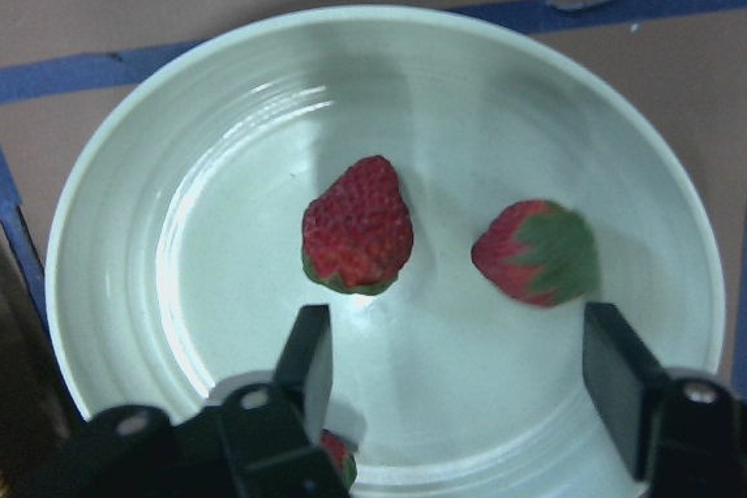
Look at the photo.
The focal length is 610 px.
<question>Tell me which way, left or right, the TCP should go for the plate at pixel (170, 262).</question>
<answer>left</answer>
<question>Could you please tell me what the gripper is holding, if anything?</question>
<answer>Nothing; its jaws are open.</answer>
<question>Looking down the gripper's axis, how far ahead of the tips is the plate at pixel (170, 262)? I need it in cm.</question>
<answer>3.4 cm</answer>
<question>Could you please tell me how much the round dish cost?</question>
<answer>I'm afraid I can't tell the dish's price from a photo.</answer>
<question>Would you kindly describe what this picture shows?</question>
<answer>A black gripper with open jaws is above a pale, round dish containing red strawberries with green leafy tops, on a brownish surface marked with blue tape.</answer>
